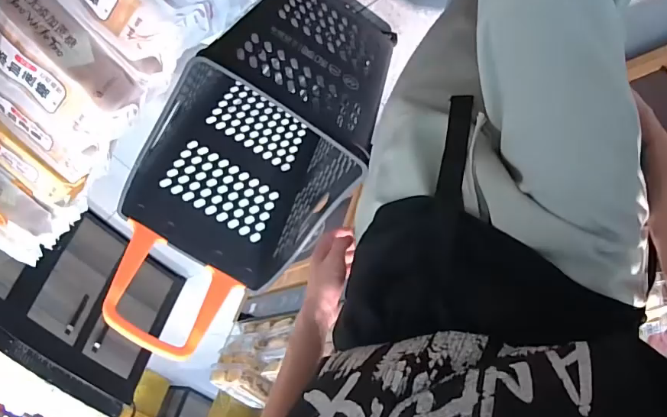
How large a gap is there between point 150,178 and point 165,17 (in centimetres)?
61.2

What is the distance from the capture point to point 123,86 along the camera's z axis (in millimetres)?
517

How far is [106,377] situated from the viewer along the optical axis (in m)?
2.040

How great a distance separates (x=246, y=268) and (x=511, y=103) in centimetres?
81.6

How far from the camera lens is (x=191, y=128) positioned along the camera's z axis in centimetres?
109.0

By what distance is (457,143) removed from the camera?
0.437 meters

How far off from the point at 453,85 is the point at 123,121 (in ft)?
1.250

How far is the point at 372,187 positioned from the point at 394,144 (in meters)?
0.055

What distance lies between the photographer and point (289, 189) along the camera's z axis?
3.922 feet

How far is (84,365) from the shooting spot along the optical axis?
1988 millimetres

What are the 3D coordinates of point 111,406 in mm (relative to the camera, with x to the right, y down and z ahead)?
(-1118, 983, 2016)

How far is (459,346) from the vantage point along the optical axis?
1.038 ft

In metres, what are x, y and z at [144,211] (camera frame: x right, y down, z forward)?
(-0.421, 0.003, 0.991)

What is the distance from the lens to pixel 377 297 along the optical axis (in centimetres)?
42.6

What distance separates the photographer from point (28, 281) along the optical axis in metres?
1.870

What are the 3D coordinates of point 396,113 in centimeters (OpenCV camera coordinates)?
(6.9, -10.5, 50.9)

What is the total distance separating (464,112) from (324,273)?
251 mm

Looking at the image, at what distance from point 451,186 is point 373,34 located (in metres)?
0.753
